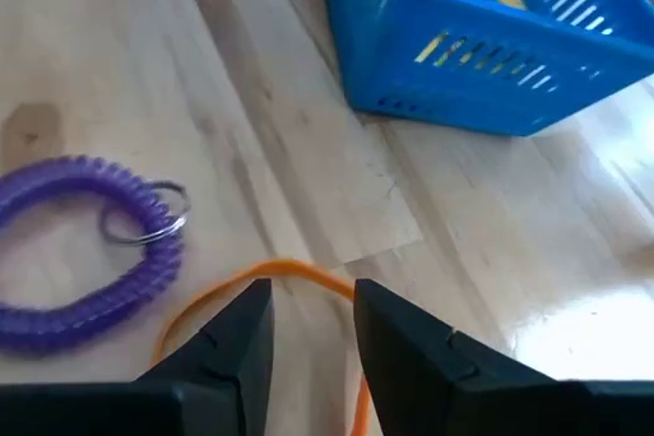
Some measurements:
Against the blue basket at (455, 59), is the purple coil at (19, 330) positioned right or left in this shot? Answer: left
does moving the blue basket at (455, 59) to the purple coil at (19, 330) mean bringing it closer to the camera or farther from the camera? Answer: closer
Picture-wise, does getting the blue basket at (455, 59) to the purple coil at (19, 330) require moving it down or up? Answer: down
